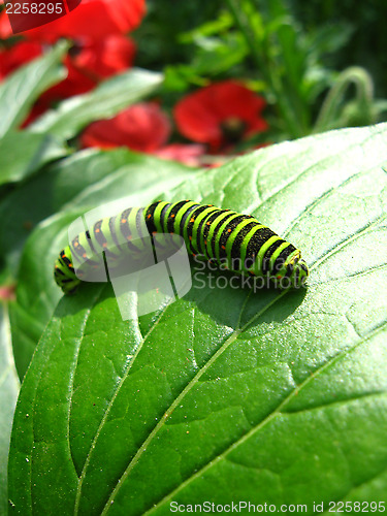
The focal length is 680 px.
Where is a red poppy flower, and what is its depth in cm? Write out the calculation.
Location: (220, 115)
Edges: (175, 119), (261, 110)
Apparent span = √((261 - 175)² + (119 - 110)²) = 86 px
Real span ≈ 5.5 cm
Distance = focal length × real span / apparent span = 680 × 5.5 / 86 = 43.5 cm
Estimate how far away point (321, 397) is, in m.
0.216
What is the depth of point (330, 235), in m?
0.242
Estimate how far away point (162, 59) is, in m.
0.509
